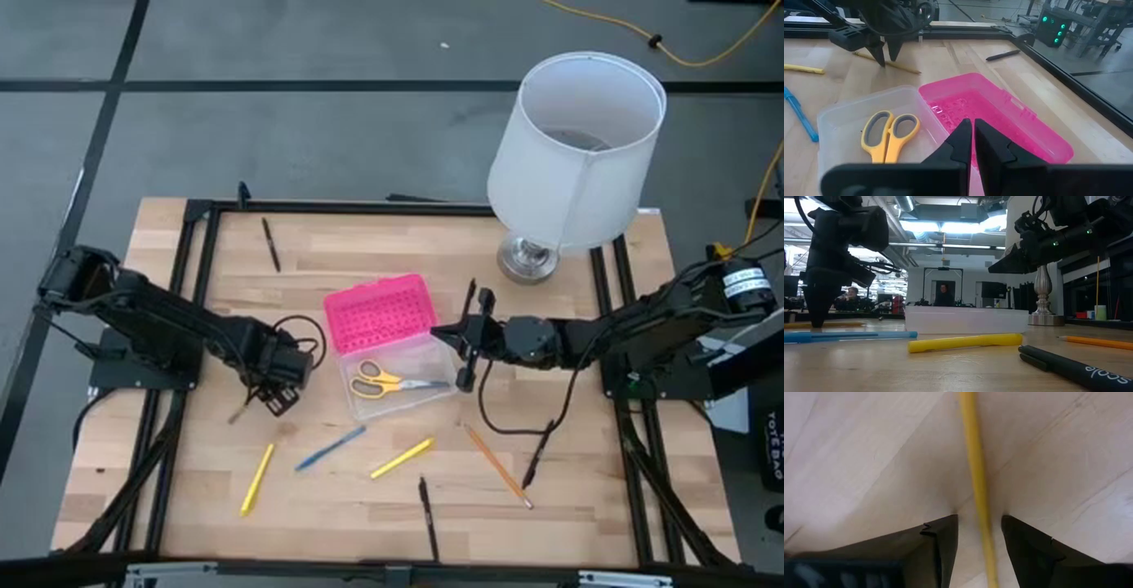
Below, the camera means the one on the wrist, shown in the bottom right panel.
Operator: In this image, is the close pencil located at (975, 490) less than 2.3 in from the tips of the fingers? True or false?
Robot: true
